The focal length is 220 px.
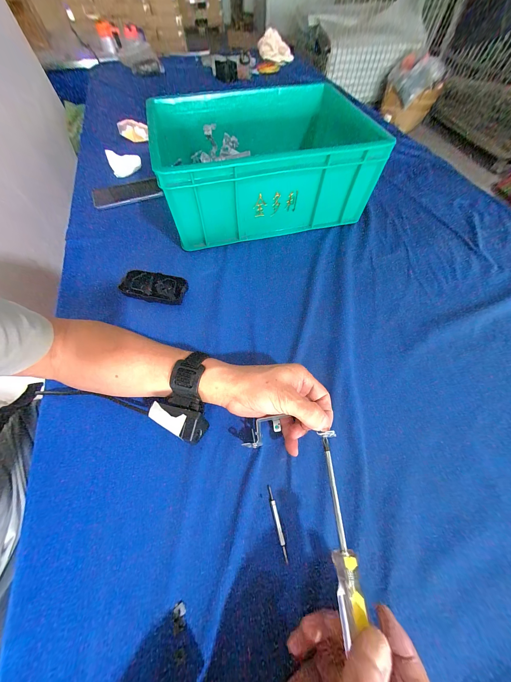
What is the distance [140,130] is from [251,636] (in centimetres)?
104.5

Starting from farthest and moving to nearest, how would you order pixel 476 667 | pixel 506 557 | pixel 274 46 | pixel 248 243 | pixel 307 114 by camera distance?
pixel 274 46
pixel 307 114
pixel 248 243
pixel 506 557
pixel 476 667

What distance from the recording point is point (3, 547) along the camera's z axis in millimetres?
295

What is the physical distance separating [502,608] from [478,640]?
0.129 ft

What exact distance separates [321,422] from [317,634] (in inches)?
6.51

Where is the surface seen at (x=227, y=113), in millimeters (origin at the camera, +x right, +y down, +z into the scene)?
(-63, -509, 488)

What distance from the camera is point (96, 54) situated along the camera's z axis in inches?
40.06

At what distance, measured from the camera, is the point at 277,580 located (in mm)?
224

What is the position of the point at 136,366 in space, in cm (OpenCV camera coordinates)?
(-14.4, 3.1, 26.4)

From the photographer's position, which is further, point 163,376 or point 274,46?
point 274,46

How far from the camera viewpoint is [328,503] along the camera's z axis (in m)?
0.25

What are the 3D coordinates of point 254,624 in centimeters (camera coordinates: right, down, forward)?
(-0.1, 27.0, 20.8)

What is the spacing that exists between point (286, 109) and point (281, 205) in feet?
1.03

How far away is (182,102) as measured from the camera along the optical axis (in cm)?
44.1

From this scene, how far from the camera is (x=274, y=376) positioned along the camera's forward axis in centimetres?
24.0

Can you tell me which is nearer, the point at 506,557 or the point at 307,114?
the point at 506,557

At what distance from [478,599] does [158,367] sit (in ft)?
1.33

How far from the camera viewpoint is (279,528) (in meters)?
0.24

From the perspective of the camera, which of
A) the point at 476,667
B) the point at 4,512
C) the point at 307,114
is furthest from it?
the point at 307,114

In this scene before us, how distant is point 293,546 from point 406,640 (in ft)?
0.34

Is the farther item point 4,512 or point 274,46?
point 274,46

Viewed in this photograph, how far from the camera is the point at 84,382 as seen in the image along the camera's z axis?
0.27m

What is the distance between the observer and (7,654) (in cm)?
24.6
